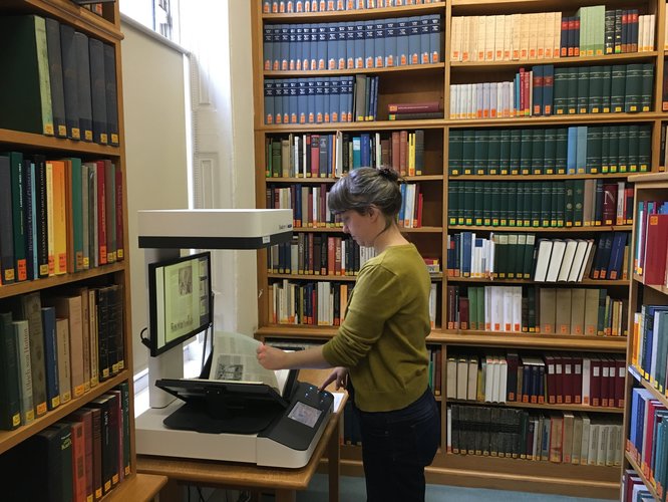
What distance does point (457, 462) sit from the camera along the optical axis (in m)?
3.00

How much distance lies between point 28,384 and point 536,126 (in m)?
2.67

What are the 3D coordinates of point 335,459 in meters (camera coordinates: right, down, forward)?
(0.01, 0.91, 2.33)

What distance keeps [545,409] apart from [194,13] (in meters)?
2.86

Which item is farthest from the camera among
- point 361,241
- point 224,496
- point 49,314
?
point 224,496

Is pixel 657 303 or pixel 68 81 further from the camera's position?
pixel 657 303

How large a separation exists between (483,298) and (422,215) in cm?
62

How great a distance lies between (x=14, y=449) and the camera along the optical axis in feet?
3.86

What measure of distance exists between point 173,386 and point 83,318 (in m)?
0.40

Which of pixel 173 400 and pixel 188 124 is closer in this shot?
pixel 173 400

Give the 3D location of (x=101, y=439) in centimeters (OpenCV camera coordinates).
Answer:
(-59, 48, 136)

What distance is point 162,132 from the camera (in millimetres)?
2443

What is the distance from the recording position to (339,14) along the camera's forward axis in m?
3.00

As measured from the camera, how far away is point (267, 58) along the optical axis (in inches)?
123

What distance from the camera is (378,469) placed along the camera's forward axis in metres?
1.70

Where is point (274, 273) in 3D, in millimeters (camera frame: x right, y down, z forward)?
(-362, 137, 3211)

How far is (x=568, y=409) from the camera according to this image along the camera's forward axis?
9.57 ft

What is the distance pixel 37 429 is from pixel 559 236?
274 centimetres

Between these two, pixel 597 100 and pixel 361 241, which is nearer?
pixel 361 241

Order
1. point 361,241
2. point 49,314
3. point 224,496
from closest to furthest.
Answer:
point 49,314, point 361,241, point 224,496

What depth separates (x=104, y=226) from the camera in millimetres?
1337

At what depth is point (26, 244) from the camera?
1.10 m

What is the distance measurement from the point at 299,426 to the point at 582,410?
197cm
